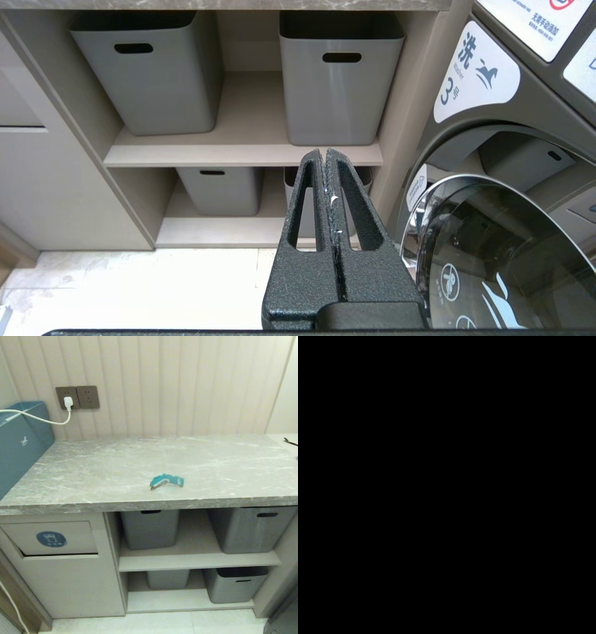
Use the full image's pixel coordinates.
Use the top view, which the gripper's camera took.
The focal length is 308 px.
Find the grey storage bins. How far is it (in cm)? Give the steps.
Location: (342, 79)
Opposite edges: (283, 78), (392, 78)
Size in pixels = 392 - 283 = 109 px
True size ≈ 23.7 cm
Depth = focal length · true size / size in pixels = 308 · 23.7 / 109 = 67.0 cm
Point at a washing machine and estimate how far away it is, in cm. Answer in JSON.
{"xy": [502, 233], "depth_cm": 36.1}
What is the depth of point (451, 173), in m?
0.464
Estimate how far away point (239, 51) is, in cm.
102.4
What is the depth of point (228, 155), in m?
0.803
